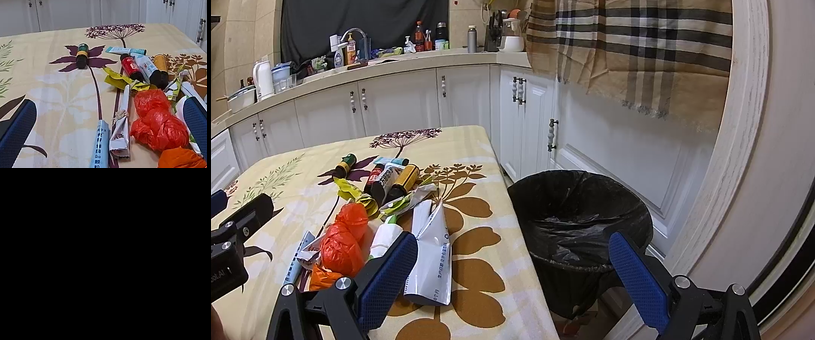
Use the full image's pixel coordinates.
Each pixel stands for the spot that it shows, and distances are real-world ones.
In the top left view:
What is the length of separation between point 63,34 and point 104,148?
1.227ft

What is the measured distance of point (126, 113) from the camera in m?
0.230

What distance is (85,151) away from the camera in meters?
0.205

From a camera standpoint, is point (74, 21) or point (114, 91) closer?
point (114, 91)

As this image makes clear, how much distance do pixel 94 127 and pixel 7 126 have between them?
15.7 centimetres

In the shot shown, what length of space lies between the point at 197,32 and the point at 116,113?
0.717 m

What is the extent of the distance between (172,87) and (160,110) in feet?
0.240

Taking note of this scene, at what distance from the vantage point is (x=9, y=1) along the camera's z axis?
0.976 m

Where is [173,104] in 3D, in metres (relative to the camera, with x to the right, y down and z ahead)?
(0.102, 0.033, 0.254)

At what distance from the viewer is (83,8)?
1.136 metres

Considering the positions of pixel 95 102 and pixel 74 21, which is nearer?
pixel 95 102

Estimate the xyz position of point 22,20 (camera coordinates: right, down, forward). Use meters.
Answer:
(-0.550, -0.404, 1.078)

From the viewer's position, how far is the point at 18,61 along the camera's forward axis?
37.4cm

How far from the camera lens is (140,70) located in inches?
11.89

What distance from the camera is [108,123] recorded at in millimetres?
238

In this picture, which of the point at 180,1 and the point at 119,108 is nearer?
the point at 119,108

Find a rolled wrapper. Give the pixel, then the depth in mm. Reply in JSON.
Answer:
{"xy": [121, 127], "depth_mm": 216}

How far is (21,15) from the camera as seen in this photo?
3.455 feet

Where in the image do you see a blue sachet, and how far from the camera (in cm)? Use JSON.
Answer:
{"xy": [97, 156], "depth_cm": 18.9}
